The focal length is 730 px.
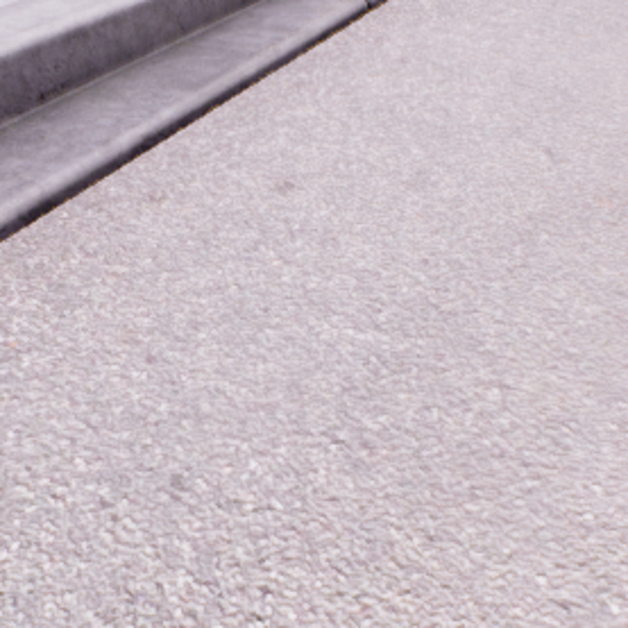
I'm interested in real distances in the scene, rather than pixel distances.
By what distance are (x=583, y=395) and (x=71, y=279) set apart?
109 cm

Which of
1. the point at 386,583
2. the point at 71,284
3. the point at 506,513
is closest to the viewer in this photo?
the point at 386,583

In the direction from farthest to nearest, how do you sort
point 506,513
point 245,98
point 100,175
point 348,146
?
point 245,98
point 348,146
point 100,175
point 506,513

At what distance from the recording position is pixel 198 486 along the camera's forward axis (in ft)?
3.81

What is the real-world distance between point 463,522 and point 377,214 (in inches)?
38.0

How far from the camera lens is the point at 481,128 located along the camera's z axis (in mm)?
2376

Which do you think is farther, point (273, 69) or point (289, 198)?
point (273, 69)

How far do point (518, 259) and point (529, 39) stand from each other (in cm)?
172

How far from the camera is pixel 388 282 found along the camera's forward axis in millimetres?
1661

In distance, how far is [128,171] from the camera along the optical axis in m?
2.07

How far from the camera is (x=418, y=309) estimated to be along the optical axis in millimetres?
1582

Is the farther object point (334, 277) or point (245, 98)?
point (245, 98)

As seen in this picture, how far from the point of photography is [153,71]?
8.33ft

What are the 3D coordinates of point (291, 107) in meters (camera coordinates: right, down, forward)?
(-0.09, -0.69, 2.48)

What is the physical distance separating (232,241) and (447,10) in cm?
222

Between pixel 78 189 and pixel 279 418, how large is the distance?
40.1 inches

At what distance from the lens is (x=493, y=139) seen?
7.57ft

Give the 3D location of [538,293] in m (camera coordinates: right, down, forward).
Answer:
(0.48, -0.04, 1.65)

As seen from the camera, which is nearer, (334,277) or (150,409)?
(150,409)

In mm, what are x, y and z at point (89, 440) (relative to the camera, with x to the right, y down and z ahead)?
(-396, 224, 1224)

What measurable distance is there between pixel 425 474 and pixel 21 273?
3.36 ft

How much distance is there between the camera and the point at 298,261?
1714 millimetres

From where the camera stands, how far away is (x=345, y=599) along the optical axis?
3.33 ft
